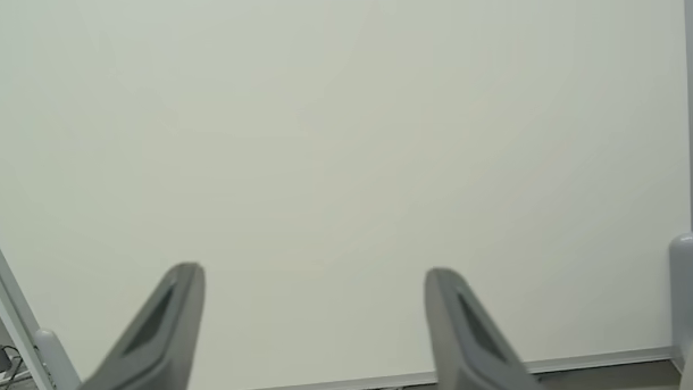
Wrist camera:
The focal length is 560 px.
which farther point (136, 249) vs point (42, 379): point (42, 379)
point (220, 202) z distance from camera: 76 centimetres
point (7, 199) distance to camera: 81 centimetres
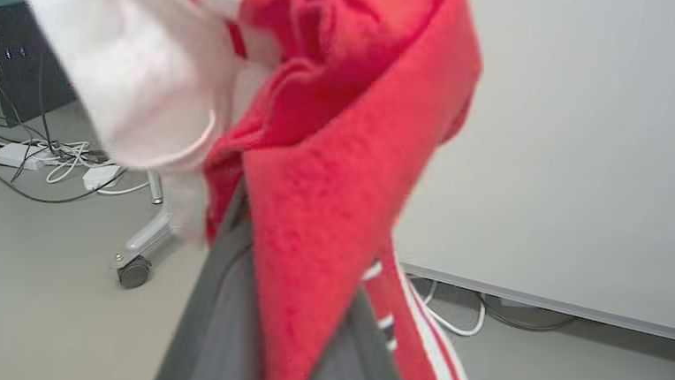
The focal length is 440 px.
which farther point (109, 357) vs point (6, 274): point (6, 274)
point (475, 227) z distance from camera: 70 centimetres
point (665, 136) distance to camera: 55 centimetres
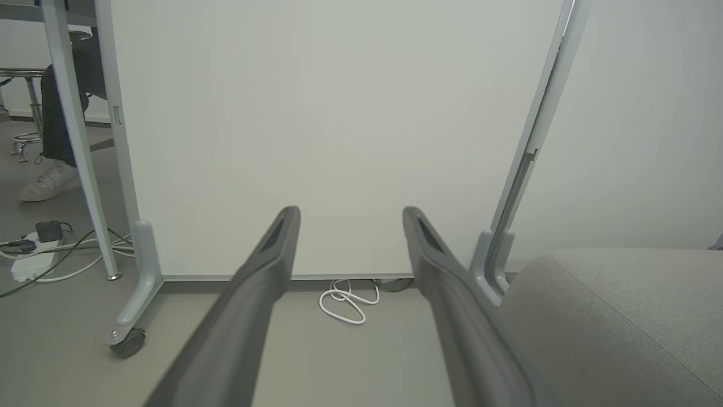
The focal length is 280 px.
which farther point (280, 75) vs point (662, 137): point (662, 137)
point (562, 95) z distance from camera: 72 centimetres
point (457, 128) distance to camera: 70 centimetres
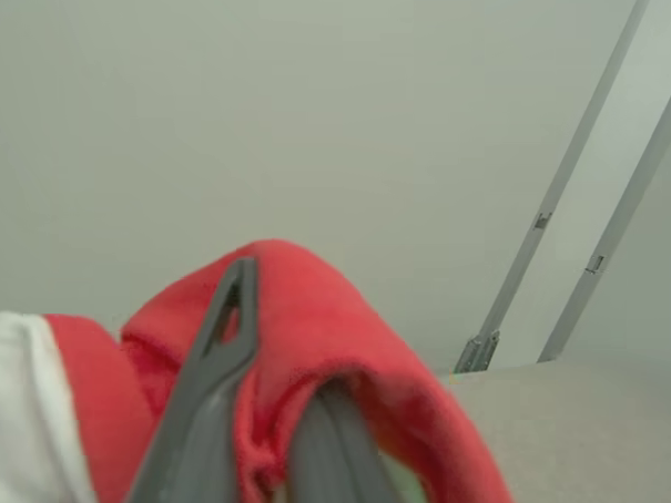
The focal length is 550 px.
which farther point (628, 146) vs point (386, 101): point (628, 146)
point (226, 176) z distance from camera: 61 centimetres
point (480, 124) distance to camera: 87 centimetres
